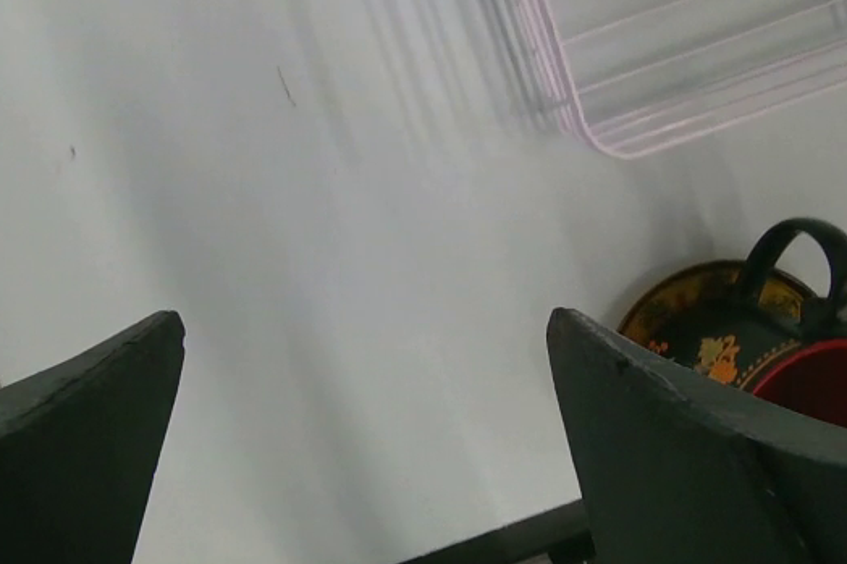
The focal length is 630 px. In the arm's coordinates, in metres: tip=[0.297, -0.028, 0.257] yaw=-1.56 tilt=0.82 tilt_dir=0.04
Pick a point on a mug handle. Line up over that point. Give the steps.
Mug handle: pixel (830, 317)
Spot straight below the gripper: (381, 254)
Error right in the image ≈ 0.215 m
Error up in the image ≈ -0.025 m
Image right, in the arm's axes = (cos(yaw), sin(yaw)) = (cos(-1.56), sin(-1.56)) = (0.011, -1.000)
Image up, in the arm's axes = (-sin(yaw), cos(yaw)) = (1.000, 0.011)
Move = error right * image right + error up * image up = 0.215 * (0.011, -1.000) + (-0.025) * (1.000, 0.011) = (-0.023, -0.215) m
Goal = tip + move = (0.297, -0.028) + (-0.023, -0.215) = (0.274, -0.243) m
Distance to move = sqrt((-0.023)^2 + (-0.215)^2) = 0.216 m
Already lined up (within 0.02 m)? 0.216 >= 0.02, so no
